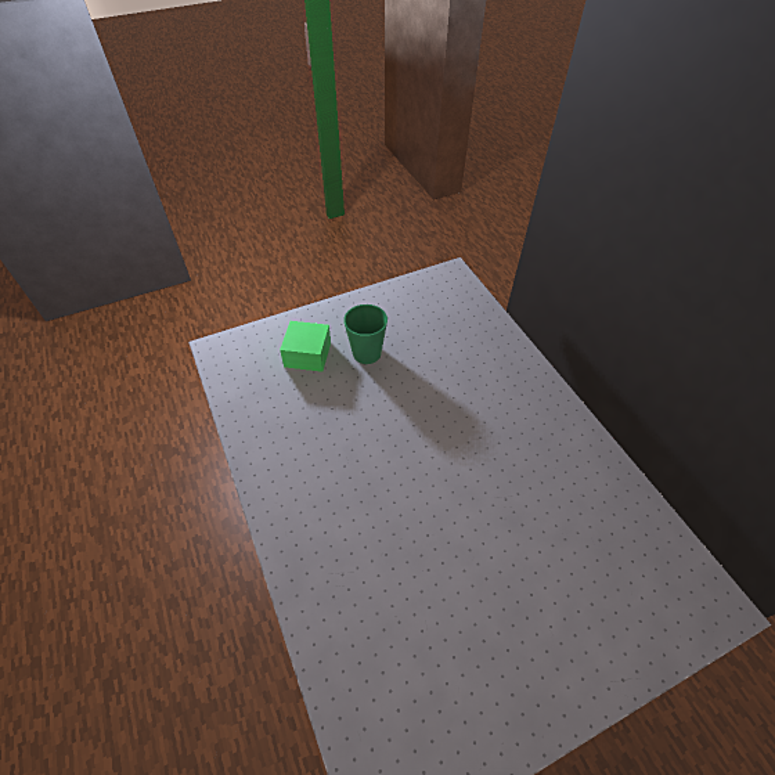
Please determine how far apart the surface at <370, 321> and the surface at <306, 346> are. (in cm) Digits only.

13.4

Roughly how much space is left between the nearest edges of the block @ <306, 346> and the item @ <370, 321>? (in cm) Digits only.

4.2

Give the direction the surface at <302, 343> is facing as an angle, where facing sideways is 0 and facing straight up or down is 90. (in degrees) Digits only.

90

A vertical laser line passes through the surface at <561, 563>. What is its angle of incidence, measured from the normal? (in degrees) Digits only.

0

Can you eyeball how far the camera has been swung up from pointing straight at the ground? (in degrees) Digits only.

37

